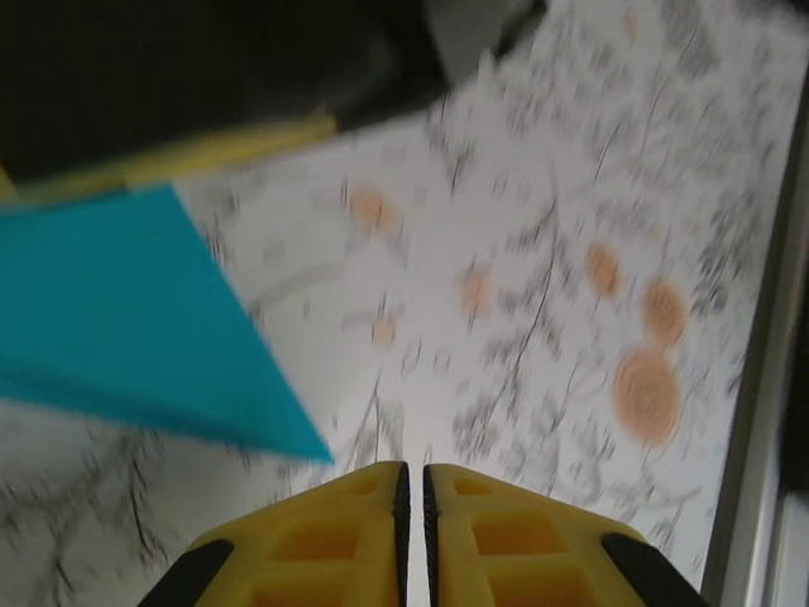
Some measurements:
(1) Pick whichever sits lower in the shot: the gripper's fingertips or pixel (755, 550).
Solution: pixel (755, 550)
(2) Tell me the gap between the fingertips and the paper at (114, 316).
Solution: 8.9 cm
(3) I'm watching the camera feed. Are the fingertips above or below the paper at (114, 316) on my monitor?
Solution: below
